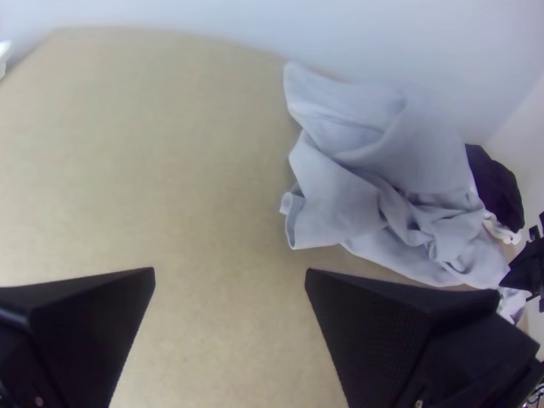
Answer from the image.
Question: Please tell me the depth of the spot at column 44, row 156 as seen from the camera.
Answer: Approx. 162 mm.

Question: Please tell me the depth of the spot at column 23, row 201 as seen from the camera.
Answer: Approx. 135 mm.

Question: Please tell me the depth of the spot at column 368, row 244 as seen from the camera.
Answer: Approx. 238 mm.

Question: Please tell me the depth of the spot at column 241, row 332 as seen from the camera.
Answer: Approx. 161 mm.

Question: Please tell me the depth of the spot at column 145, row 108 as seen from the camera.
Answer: Approx. 233 mm.

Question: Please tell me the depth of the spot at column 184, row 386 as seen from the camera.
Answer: Approx. 127 mm.

